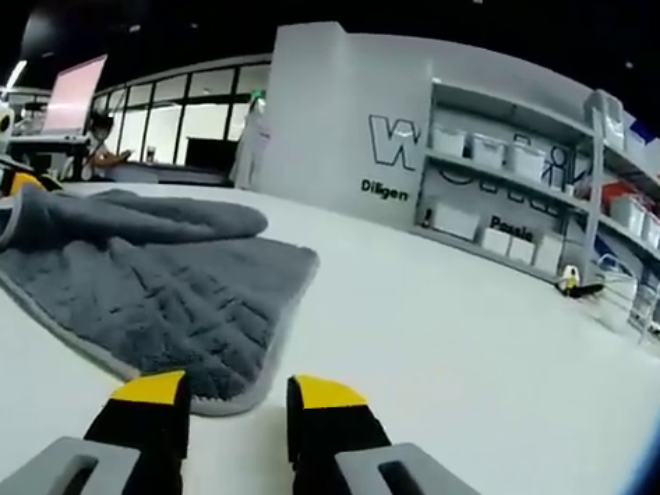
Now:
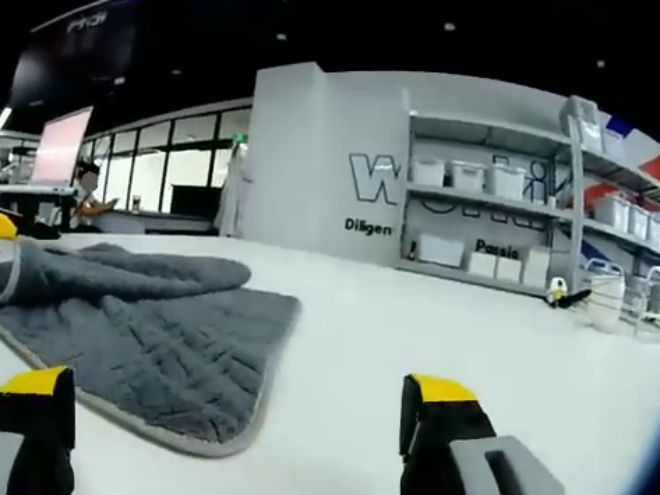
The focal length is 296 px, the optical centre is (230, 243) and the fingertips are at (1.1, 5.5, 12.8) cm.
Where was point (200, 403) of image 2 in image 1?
[203, 353]
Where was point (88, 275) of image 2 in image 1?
[95, 215]
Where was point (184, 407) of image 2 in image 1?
[185, 358]
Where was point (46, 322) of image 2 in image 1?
[47, 265]
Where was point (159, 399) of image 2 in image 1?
[158, 347]
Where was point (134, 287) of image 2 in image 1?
[142, 230]
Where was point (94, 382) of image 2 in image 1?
[89, 327]
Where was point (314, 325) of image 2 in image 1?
[328, 281]
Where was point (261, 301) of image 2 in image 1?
[277, 252]
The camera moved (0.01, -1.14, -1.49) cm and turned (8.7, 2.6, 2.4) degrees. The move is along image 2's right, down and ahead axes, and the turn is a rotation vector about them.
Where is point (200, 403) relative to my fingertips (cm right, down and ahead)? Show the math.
In image 1: (203, 353)
Lens distortion: too large to triangulate
Estimated depth ~ 14.1 cm
Right of the camera ~ -1.6 cm
Down from the camera ~ 8.5 cm
From the fingertips = (right, down, depth) - fingertips = (-1.6, 8.5, 14.1) - (1.1, 5.5, 12.8) = (-2.7, 3.0, 1.3) cm
Between the fingers? no
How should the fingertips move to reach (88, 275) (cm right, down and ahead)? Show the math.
In image 1: (95, 215)
Lens distortion: too large to triangulate
Estimated depth ~ 25.7 cm
Right of the camera ~ -13.5 cm
Down from the camera ~ 3.0 cm
From the fingertips = (right, down, depth) - fingertips = (-13.5, 3.0, 25.7) - (1.1, 5.5, 12.8) = (-14.6, -2.5, 12.9) cm
Between the fingers? no
